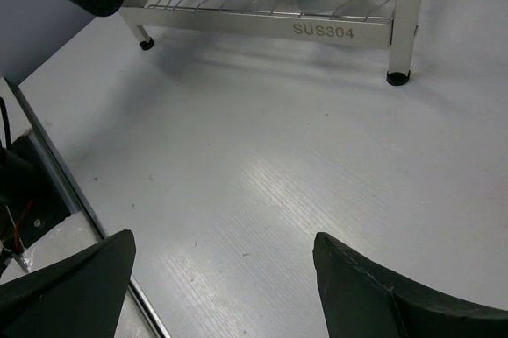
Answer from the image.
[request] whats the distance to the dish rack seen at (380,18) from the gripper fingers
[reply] around 29.5 centimeters
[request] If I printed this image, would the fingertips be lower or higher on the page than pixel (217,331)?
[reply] higher
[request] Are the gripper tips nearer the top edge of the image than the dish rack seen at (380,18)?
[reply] no
